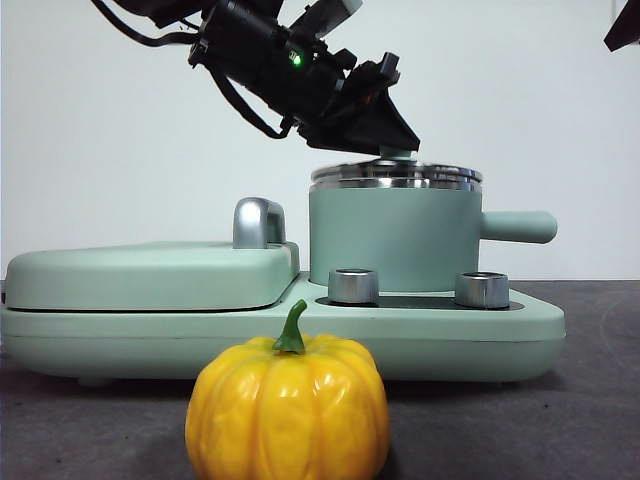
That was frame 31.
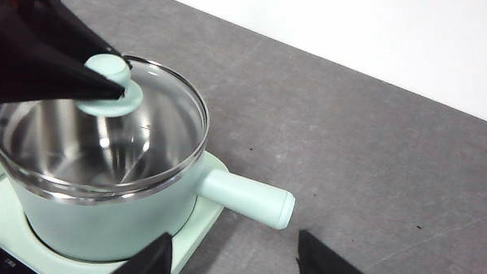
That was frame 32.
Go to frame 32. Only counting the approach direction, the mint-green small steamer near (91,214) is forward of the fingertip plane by 0.11 m.
